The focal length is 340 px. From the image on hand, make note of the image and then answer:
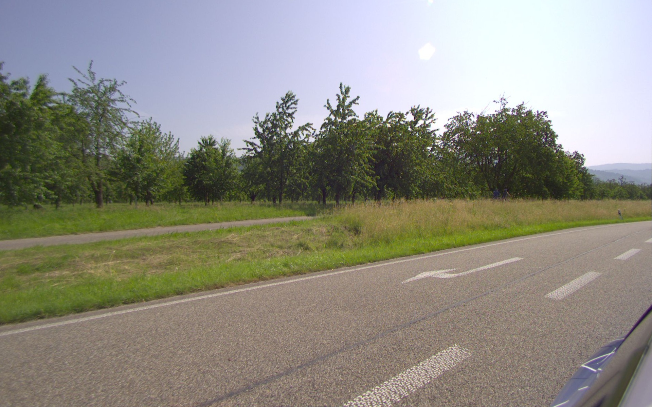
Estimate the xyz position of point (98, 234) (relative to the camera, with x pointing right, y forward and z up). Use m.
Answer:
(-7.77, 11.73, -1.17)

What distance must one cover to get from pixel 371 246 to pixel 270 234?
11.1 ft

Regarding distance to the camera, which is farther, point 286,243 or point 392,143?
point 392,143

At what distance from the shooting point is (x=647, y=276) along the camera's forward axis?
22.5 ft

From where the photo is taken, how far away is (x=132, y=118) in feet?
85.1

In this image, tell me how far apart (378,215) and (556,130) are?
32.0 metres

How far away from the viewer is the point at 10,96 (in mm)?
13406

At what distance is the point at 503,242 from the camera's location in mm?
12294

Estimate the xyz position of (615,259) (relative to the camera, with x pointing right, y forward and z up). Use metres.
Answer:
(7.68, 8.81, -1.51)

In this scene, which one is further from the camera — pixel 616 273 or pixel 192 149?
pixel 192 149

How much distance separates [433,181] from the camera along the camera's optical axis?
3784cm

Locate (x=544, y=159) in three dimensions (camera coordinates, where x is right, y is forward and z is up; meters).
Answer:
(22.30, 33.68, 3.86)

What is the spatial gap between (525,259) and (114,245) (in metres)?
10.9

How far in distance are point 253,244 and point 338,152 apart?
1451 centimetres

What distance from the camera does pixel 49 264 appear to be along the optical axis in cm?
730

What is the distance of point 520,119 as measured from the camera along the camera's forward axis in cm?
3951

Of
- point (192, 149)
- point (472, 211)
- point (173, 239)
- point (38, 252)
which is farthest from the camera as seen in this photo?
point (192, 149)

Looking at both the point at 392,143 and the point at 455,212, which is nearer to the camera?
the point at 455,212

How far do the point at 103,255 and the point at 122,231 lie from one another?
4837 mm

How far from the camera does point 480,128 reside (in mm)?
36389

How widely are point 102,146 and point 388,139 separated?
872 inches

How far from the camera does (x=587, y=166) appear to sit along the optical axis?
6175cm

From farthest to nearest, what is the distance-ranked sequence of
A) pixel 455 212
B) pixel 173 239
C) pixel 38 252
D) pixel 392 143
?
pixel 392 143, pixel 455 212, pixel 173 239, pixel 38 252
